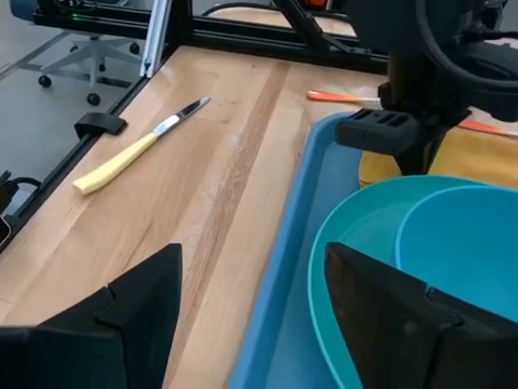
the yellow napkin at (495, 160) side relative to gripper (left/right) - right
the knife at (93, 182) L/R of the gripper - left
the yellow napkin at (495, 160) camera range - 36.9 cm
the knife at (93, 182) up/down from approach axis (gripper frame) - 5.2 cm down
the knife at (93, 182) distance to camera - 34.6 cm
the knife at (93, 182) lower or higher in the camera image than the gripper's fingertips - higher
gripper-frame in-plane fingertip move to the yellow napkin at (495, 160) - 28.4 cm to the right / 3.7 cm down
